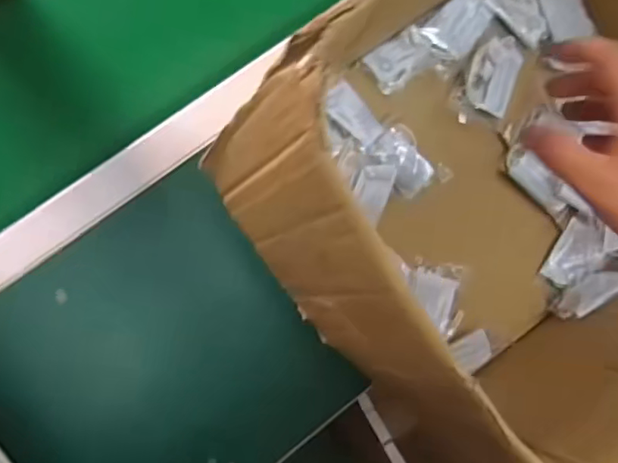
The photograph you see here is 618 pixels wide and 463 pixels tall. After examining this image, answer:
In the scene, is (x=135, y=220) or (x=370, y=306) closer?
(x=370, y=306)

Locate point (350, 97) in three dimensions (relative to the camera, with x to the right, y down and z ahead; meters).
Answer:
(0.041, -0.135, 0.573)

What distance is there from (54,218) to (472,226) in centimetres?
43.1

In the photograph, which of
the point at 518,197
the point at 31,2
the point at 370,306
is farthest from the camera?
the point at 518,197

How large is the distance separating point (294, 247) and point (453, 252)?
298 mm

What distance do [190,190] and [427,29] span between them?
0.294 m

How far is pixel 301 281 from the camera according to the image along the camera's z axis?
42.5 cm

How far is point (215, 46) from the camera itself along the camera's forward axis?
624mm

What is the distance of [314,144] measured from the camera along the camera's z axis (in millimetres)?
302

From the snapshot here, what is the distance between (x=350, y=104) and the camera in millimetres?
570

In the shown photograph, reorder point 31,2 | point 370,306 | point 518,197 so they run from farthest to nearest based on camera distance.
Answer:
point 518,197
point 31,2
point 370,306

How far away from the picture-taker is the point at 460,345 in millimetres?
571

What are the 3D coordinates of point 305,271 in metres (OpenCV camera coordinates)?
(-0.003, 0.029, 0.404)

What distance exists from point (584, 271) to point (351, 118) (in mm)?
300

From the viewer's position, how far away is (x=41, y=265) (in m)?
0.536

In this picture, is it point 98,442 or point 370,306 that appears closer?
point 370,306

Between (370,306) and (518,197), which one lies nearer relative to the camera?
(370,306)

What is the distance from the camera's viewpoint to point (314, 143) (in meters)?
0.302

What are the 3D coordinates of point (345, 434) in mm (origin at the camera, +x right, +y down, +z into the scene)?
(87, 485, 1365)

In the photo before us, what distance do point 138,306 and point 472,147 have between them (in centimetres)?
39.1

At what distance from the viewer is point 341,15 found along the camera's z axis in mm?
299

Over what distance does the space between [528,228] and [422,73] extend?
0.661ft

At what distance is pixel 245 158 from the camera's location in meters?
0.380
